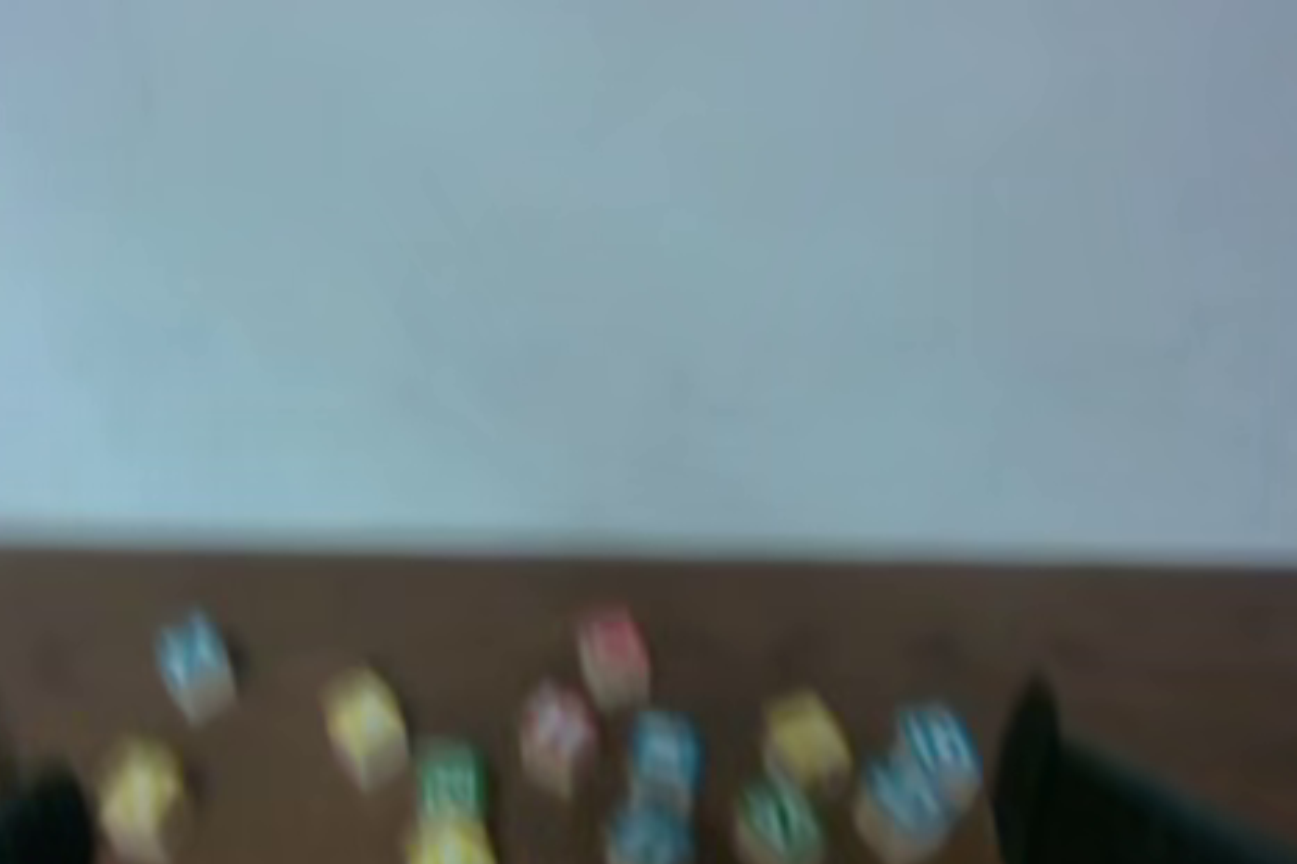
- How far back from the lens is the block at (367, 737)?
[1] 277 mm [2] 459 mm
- 2
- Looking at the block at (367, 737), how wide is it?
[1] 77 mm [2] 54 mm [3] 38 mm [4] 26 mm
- 3
